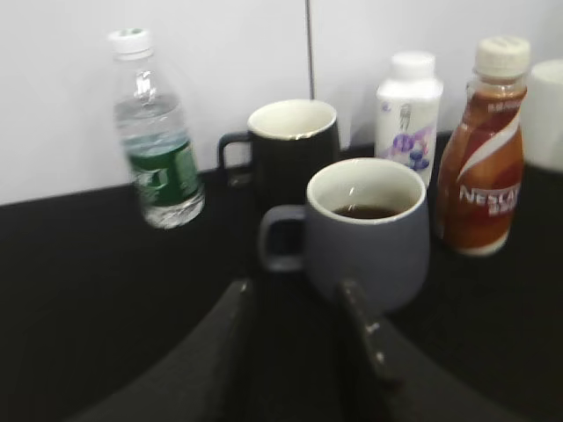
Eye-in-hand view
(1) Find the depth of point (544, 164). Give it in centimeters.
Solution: 62.6
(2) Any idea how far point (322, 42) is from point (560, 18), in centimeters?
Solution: 36.5
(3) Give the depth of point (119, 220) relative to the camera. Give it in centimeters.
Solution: 60.1
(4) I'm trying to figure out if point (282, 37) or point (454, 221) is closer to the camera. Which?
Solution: point (454, 221)
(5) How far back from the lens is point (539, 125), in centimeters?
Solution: 60.2
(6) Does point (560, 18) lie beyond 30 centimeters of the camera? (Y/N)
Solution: Y.
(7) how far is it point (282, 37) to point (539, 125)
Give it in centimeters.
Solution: 37.3
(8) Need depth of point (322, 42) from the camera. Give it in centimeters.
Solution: 59.3
